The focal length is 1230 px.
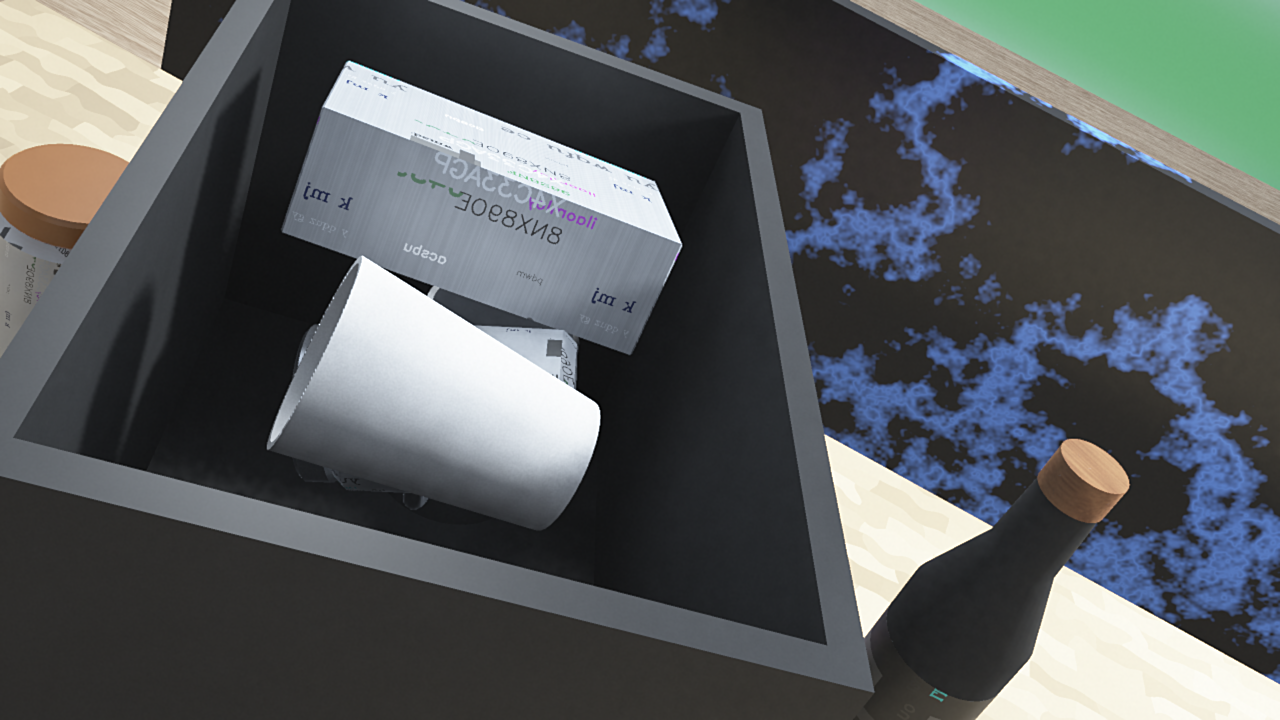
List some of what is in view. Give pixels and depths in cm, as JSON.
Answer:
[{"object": "box", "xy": [483, 210], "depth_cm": 51.2}]

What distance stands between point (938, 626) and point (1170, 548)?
0.599 m

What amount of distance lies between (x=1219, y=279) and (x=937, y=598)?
515 millimetres

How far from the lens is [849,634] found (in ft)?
1.231

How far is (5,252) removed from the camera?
0.536 meters

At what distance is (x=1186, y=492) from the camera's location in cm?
99.5

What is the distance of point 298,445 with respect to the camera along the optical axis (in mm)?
425

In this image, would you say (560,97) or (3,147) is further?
(3,147)

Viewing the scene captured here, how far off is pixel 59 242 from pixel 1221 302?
78.3 cm

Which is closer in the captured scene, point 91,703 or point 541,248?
point 91,703

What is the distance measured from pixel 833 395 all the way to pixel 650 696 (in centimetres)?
72.1

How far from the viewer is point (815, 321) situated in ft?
3.383

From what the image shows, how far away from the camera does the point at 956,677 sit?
0.520 m

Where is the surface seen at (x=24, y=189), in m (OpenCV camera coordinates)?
(-0.266, -0.074, 0.531)

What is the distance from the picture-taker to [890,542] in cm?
78.2

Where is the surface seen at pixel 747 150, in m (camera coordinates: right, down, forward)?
(0.054, -0.105, 0.615)

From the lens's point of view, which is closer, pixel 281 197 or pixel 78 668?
pixel 78 668

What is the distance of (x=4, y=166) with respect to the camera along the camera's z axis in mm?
538
